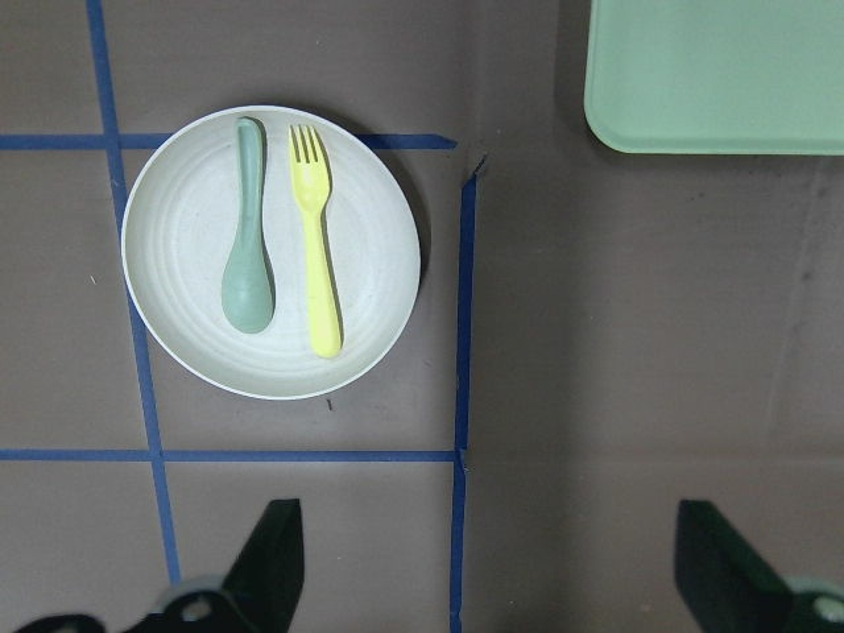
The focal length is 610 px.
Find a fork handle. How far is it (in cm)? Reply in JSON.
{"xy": [323, 319], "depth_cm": 43.7}
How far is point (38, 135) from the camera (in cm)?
41.0
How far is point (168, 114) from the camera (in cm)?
40.9
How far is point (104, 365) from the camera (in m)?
0.459
